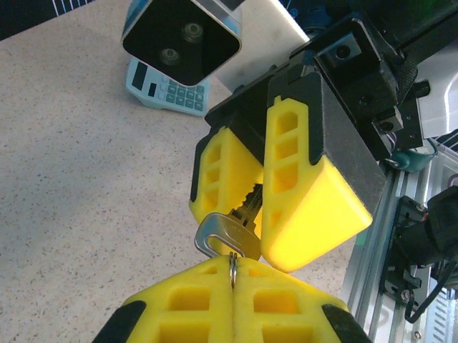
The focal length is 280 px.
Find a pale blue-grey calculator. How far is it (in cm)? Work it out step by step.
Pixel: (158, 92)
Edges: (126, 78), (206, 101)
Size in pixels = sqrt((206 - 126)**2 + (101 - 78)**2) = 83 px
True size ~ 14.3 cm
Depth = focal length * true size / size in pixels = 280 * 14.3 / 83 = 48.2 cm
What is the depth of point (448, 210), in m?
0.37
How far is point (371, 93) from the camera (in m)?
0.12
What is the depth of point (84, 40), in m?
0.54
